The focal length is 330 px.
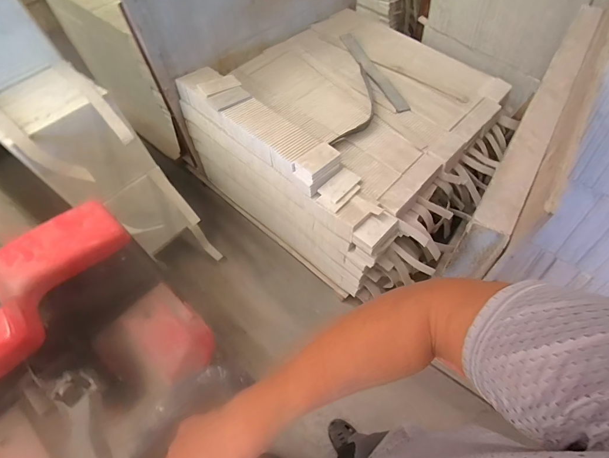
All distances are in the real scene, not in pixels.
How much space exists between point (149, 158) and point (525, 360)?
1.35 metres

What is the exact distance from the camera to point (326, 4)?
1.81 meters

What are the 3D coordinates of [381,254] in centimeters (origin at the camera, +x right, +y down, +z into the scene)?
(27.1, 9.0, 115.4)

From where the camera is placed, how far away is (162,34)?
1204 mm

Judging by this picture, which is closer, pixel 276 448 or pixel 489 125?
pixel 276 448

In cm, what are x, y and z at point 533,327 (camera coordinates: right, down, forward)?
(17.3, 7.5, 24.7)

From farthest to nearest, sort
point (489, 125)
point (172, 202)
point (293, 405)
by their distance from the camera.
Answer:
point (489, 125) → point (172, 202) → point (293, 405)

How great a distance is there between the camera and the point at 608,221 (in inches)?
40.75

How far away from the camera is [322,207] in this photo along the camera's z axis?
109.2cm

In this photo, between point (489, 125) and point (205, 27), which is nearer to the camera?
point (205, 27)

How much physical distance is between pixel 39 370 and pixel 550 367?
115.3cm

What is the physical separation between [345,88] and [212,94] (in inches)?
23.66

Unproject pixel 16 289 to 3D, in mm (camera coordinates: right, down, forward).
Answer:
(-667, 141, 774)

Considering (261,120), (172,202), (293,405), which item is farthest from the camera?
(172,202)

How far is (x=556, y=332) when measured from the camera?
0.23m

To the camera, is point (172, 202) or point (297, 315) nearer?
point (172, 202)

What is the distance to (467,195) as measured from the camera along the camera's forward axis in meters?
1.47

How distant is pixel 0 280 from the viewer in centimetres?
79.0

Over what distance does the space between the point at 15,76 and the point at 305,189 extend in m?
1.00

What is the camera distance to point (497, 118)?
5.035 ft

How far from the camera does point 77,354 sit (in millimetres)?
946

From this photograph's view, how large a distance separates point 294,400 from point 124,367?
0.91 m

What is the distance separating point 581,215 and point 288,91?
1.20 m
